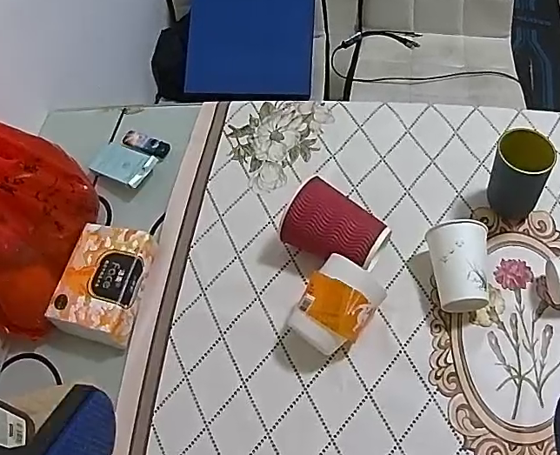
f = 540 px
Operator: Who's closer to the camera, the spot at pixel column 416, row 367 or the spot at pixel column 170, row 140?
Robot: spot at pixel column 416, row 367
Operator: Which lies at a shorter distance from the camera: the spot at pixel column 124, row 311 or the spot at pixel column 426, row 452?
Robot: spot at pixel column 426, row 452
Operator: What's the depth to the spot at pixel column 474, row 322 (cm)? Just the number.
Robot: 57.0
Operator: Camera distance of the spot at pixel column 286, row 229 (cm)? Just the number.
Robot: 59.7
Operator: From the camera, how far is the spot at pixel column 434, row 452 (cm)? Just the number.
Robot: 49.9
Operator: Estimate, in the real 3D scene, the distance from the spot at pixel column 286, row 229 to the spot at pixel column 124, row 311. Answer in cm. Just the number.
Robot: 21.0
